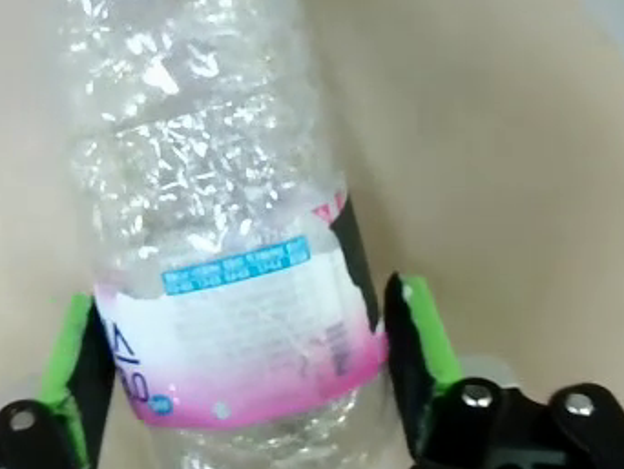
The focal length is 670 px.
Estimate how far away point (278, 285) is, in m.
0.11
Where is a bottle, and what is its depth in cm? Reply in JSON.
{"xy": [234, 291], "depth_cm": 11.3}
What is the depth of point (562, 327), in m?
0.15
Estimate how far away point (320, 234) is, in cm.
11.6
